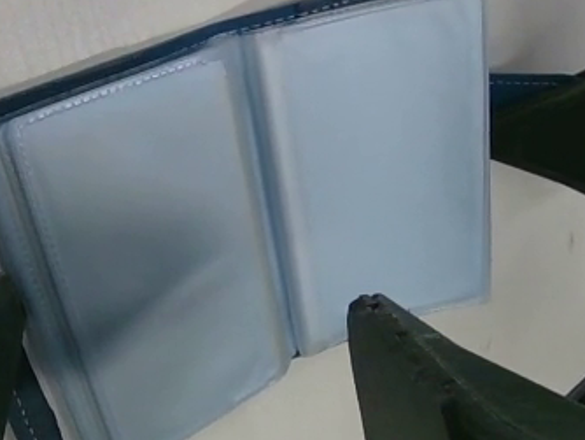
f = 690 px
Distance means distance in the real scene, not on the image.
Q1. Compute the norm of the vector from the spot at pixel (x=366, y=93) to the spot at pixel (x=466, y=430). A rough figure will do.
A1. 11 centimetres

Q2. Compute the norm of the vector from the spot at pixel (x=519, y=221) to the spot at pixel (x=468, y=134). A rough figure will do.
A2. 10 centimetres

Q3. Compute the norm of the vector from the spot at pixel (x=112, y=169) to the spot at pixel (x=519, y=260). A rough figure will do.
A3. 19 centimetres

